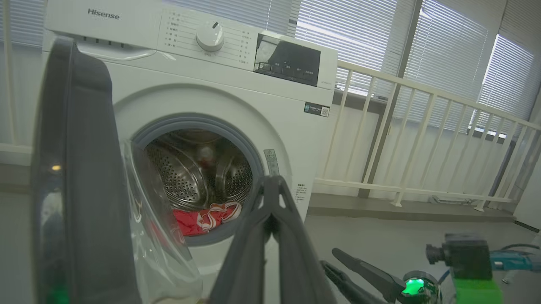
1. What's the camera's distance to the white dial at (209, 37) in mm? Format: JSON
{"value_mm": 396}
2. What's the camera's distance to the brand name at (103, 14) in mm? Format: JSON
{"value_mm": 353}
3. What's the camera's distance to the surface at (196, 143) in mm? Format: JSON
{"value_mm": 831}
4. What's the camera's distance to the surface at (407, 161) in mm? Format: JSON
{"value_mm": 1850}
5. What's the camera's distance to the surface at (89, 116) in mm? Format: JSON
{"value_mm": 119}
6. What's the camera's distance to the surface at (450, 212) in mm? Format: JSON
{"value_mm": 1928}
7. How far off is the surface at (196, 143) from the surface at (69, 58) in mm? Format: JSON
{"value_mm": 728}
